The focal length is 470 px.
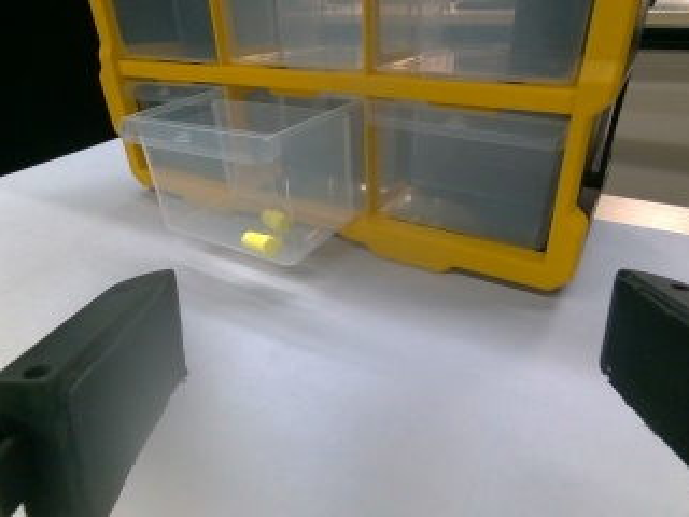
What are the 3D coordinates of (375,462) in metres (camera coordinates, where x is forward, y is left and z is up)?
(0.191, -0.013, -0.083)

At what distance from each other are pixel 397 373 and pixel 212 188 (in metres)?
0.148

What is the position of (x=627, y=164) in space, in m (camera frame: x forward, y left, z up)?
(1.357, -0.833, 0.276)

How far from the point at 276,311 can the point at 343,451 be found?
106 mm

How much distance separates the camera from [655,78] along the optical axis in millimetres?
1224

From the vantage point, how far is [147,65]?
0.376 metres

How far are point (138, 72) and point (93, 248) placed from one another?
149 millimetres

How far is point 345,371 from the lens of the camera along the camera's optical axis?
236 mm

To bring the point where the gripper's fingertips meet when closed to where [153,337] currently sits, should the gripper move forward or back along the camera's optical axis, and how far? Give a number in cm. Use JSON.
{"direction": "back", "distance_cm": 3.2}

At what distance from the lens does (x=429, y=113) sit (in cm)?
26.5

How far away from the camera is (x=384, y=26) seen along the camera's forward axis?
26.7 cm

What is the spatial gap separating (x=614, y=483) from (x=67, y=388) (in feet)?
0.637

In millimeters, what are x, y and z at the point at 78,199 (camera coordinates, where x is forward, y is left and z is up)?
(444, 252, 56)

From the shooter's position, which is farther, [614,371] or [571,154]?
[571,154]

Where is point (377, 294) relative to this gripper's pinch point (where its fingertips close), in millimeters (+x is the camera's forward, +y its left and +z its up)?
(178, -10, -16)

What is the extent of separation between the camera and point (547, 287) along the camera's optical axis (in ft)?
0.881

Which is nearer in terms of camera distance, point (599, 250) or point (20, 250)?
point (599, 250)

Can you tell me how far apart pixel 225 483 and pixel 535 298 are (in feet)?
0.645

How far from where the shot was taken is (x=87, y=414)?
6.3cm

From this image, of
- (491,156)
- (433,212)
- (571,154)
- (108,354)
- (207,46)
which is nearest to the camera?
(108,354)

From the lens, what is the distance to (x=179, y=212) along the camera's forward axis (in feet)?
1.002

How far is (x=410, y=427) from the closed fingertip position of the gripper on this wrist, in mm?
116

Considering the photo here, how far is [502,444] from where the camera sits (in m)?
0.194

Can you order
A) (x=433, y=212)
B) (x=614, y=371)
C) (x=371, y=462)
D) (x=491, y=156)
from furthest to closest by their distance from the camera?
(x=433, y=212) → (x=491, y=156) → (x=371, y=462) → (x=614, y=371)

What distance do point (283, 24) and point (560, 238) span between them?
217 millimetres

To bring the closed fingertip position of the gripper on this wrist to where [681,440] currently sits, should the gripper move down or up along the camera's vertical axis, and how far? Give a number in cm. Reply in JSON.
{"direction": "down", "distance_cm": 2.3}

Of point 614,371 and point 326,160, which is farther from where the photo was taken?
point 326,160
